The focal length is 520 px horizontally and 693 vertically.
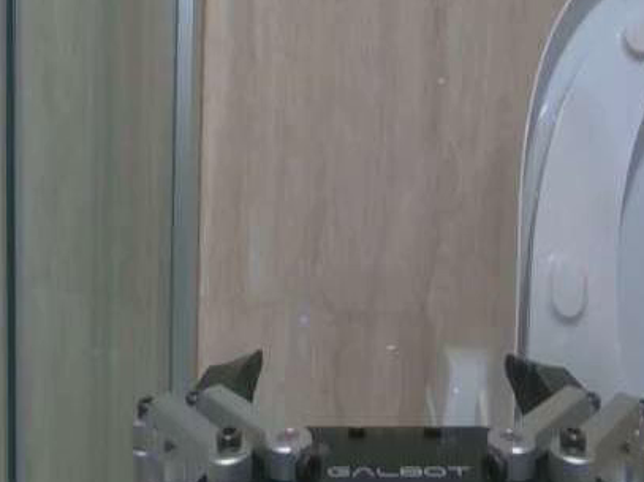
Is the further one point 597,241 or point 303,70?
point 303,70

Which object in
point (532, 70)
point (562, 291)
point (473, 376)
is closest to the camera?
point (562, 291)

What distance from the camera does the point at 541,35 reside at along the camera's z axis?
2.444 ft

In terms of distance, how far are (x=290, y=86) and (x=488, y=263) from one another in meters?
0.37

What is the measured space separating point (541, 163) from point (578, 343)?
0.425 feet

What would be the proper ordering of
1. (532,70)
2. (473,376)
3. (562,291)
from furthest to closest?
(532,70) > (473,376) > (562,291)

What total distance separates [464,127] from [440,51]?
0.10m

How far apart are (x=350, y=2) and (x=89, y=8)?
15.40 inches

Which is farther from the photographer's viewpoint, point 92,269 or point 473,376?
point 92,269

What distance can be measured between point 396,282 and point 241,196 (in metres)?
0.26

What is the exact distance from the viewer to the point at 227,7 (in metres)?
0.80

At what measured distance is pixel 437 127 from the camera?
77.2 cm

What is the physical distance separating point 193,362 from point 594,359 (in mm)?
594

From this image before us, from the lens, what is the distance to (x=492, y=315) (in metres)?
0.79

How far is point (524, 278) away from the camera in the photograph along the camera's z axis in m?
0.45

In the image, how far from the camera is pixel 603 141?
451 mm

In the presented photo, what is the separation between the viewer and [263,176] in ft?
2.65

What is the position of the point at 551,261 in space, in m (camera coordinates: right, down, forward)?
(0.206, 0.014, 0.442)

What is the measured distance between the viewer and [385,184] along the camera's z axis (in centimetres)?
78.7

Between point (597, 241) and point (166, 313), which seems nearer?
point (597, 241)

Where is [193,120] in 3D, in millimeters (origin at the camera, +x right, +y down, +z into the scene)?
(-191, -136, 782)

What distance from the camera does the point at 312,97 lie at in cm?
79.0

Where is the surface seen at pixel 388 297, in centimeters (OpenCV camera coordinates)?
(10.6, 6.7, 80.0)
